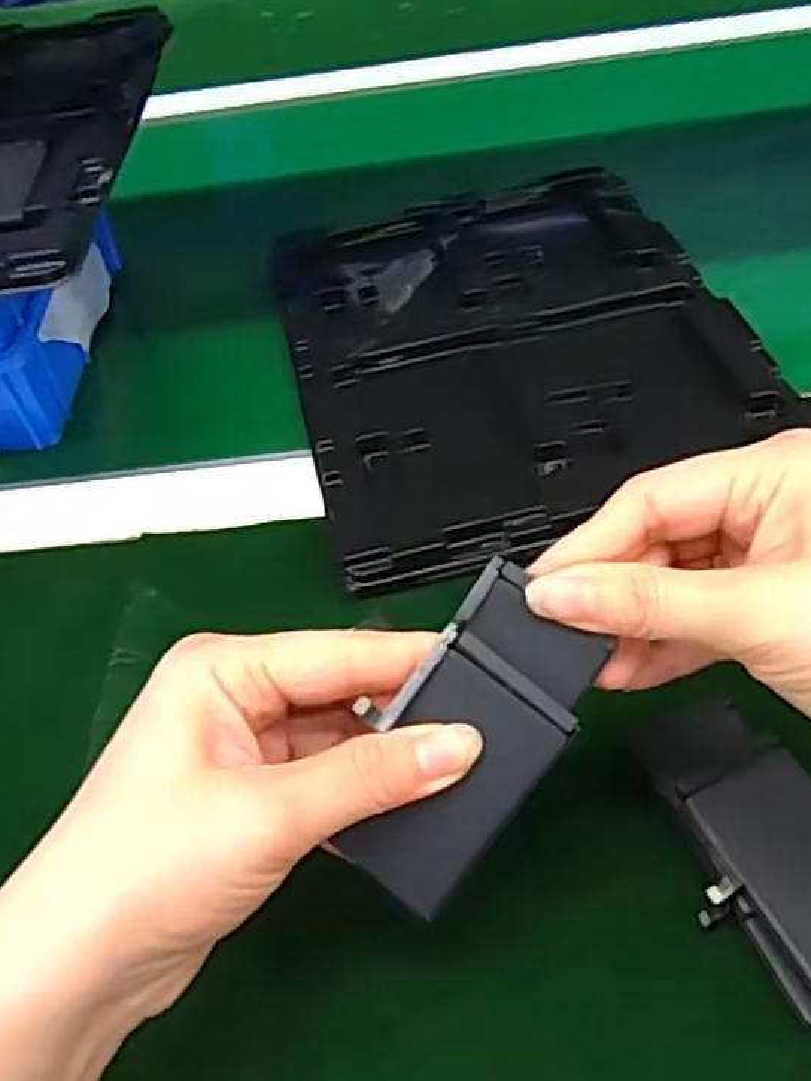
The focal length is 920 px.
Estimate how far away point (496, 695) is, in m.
0.239
